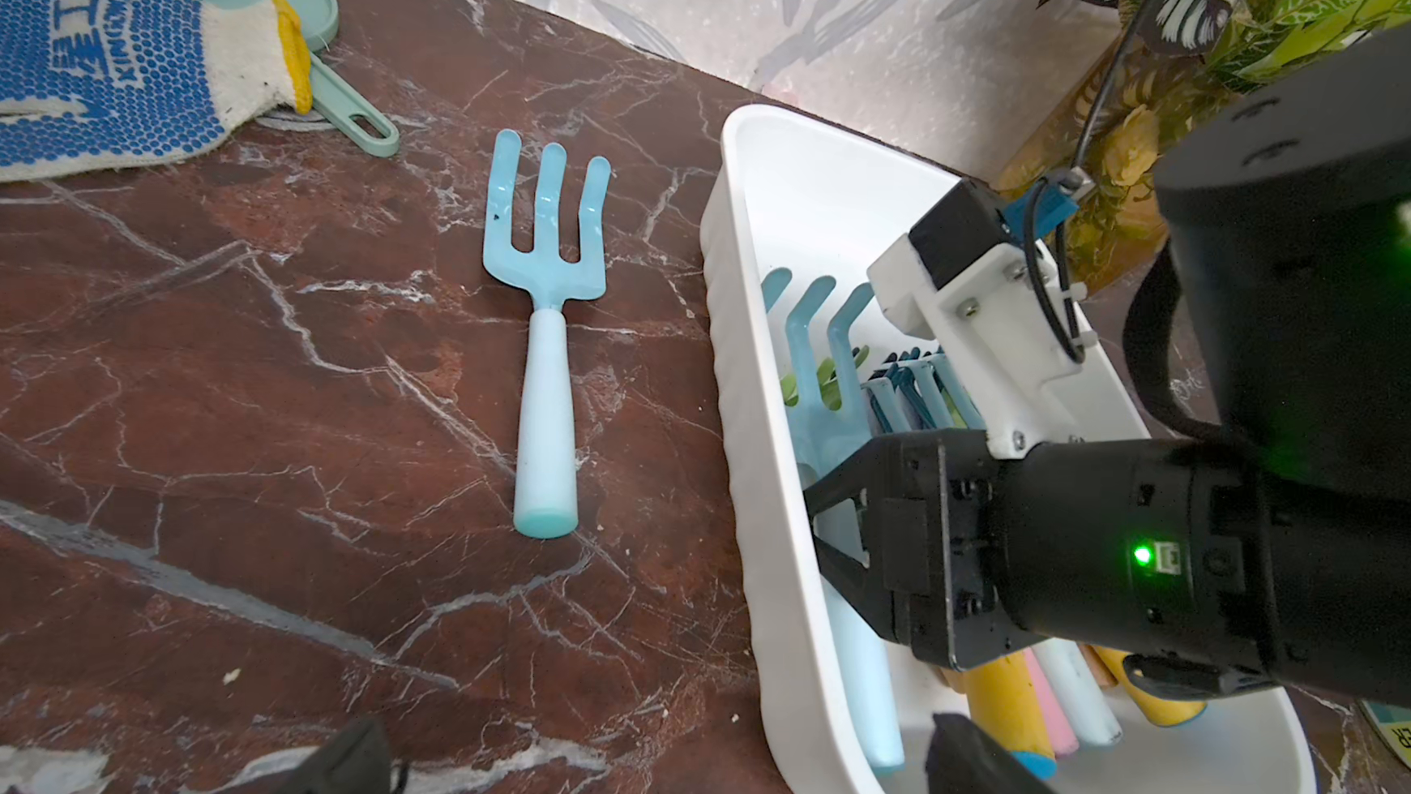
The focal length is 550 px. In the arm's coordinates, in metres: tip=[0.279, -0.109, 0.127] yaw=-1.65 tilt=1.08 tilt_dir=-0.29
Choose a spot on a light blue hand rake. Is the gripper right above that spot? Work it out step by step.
Light blue hand rake: pixel (538, 271)
Spot straight below the gripper: (533, 777)
Error right in the image ≈ -0.026 m
Error up in the image ≈ 0.212 m
Image right, in the arm's axes = (cos(yaw), sin(yaw)) = (cos(-1.65), sin(-1.65)) = (-0.079, -0.997)
Image up, in the arm's axes = (-sin(yaw), cos(yaw)) = (0.997, -0.079)
Move = error right × image right + error up × image up = -0.026 × (-0.079, -0.997) + 0.212 × (0.997, -0.079) = (0.213, 0.009) m
Target = tip + move = (0.279, -0.109) + (0.213, 0.009) = (0.492, -0.100) m
Length of the move = √(0.213² + 0.009²) = 0.213 m
Lined up (within 0.02 m)? 0.213 ≥ 0.02, so no
